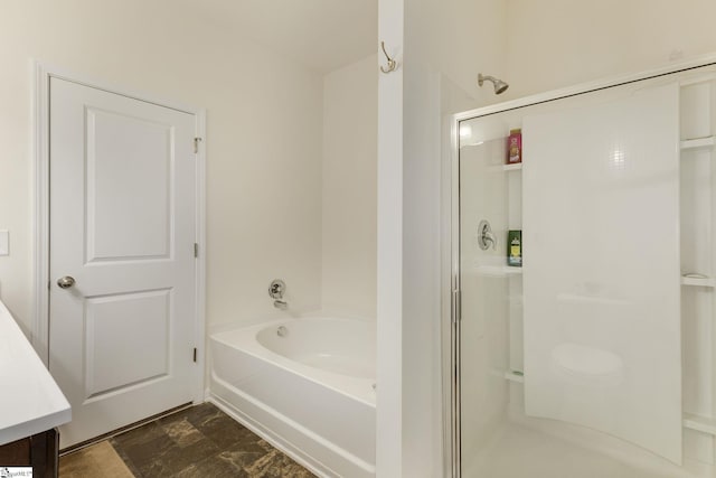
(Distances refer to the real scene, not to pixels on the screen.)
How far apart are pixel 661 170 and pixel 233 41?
266cm

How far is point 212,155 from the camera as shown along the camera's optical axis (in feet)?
7.75

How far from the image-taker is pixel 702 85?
1217mm

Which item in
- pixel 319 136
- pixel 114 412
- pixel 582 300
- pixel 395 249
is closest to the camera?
pixel 395 249

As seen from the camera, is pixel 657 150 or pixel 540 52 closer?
pixel 657 150

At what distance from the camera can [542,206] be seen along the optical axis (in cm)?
165

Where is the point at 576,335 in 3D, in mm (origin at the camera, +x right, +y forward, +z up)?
(1017, 1576, -447)

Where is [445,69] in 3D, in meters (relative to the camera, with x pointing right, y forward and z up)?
(0.40, 1.55, 0.77)

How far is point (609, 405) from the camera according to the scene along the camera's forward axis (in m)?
1.49

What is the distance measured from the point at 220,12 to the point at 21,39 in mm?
1076

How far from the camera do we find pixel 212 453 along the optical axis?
5.81 ft

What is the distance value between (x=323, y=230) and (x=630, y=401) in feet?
7.75

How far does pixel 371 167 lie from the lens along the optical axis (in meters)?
2.76

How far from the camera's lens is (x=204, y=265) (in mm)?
2320

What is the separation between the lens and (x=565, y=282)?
1628 millimetres

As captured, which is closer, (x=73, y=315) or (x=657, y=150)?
(x=657, y=150)

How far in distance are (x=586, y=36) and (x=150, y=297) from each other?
9.91ft

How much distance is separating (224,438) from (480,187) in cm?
194

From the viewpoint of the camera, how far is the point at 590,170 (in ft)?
5.07

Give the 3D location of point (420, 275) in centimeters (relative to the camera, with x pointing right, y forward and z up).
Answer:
(26, 141, -15)

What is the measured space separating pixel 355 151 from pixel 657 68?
78.3 inches

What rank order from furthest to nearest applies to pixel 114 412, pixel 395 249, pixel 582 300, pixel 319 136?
pixel 319 136
pixel 114 412
pixel 582 300
pixel 395 249

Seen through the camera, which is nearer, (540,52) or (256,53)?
(540,52)
